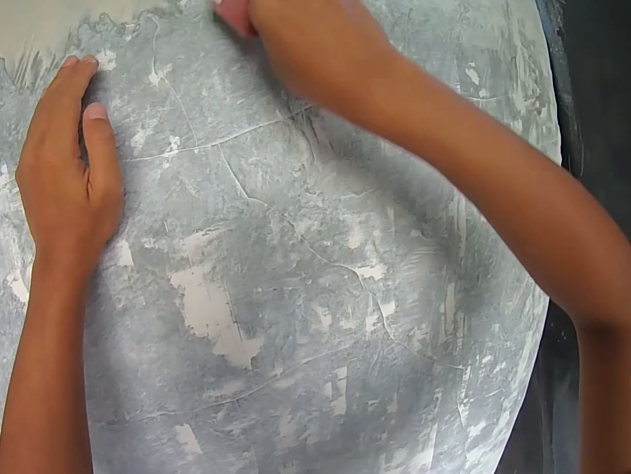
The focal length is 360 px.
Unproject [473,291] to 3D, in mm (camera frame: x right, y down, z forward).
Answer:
(195, 60, 403)

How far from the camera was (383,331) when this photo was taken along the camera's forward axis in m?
0.365

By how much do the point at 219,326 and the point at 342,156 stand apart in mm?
185

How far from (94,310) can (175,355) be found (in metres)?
0.084

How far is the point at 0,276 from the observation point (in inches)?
8.53

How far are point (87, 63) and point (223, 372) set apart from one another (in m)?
0.291

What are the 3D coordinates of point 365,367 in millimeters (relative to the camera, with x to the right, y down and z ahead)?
(58, 139, 367)

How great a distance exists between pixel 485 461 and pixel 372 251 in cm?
52.7

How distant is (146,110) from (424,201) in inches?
10.60

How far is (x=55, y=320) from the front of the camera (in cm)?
18.0

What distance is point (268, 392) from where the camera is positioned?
332 mm

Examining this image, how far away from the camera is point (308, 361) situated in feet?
1.116

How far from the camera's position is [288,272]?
0.314 metres

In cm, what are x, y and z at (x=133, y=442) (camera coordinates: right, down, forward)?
(-18.3, 20.9, 28.7)

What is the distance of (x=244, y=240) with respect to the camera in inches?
11.59

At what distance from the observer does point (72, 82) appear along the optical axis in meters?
0.185

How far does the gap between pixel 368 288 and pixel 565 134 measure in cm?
38.8

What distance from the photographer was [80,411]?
0.592 ft

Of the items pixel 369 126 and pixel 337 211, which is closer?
pixel 369 126
